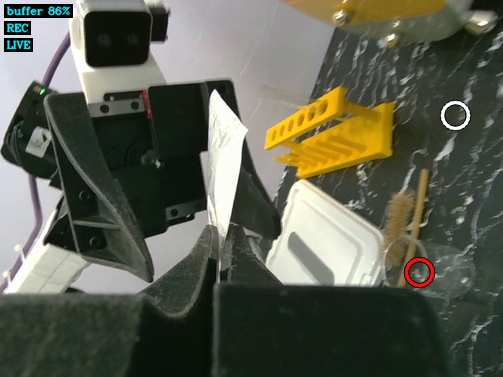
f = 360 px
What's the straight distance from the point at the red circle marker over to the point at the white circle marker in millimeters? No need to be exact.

Around 184 millimetres.

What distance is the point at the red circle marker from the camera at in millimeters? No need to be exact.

Around 416 millimetres.

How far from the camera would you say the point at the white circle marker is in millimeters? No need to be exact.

Around 415 millimetres.

